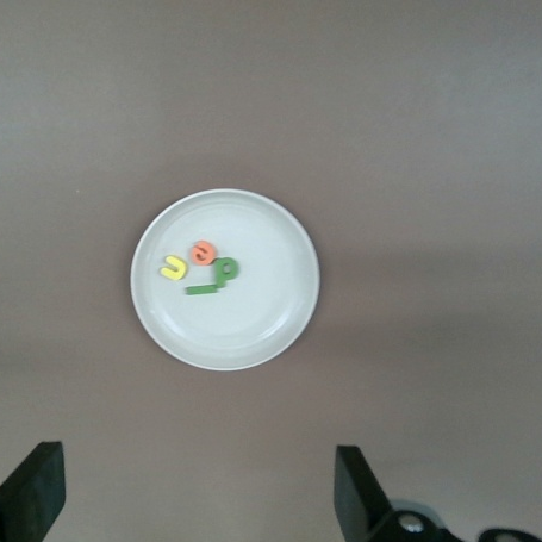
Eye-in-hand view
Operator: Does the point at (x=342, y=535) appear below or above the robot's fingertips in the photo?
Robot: Below
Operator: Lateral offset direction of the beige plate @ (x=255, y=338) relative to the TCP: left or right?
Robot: Right
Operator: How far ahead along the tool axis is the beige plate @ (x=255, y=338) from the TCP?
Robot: 35.6 cm
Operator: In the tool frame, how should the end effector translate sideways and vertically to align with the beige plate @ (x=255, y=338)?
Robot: Right: 3.8 cm; down: 3.9 cm
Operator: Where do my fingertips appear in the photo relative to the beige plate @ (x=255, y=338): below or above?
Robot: Below
